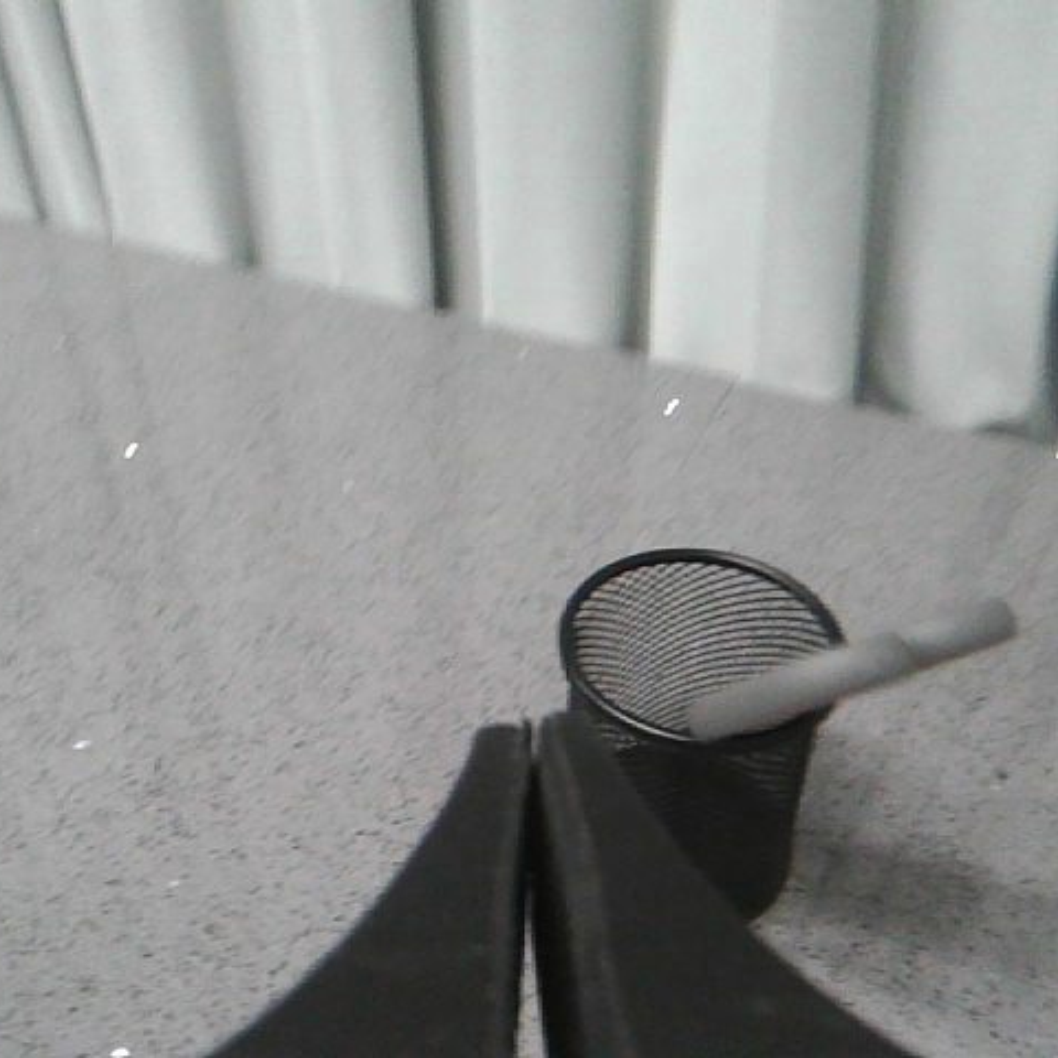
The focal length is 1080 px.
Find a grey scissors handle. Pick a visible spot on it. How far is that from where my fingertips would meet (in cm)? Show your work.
Where the fingertips would meet: at (546, 799), depth ≈ 11.7 cm
Grey scissors handle: at (854, 668), depth ≈ 23.3 cm
Forward = object depth − fingertip depth = 23.3 − 11.7 = 11.6 cm
Right of the fingertips ≈ 6.7 cm
Down from the fingertips ≈ 0.3 cm
Distance = √(forward² + right² + down²) = √(11.6² + 6.7² + 0.3²) = 13.4 cm
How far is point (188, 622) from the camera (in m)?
0.478
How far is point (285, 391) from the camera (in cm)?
64.5
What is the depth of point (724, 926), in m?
0.074
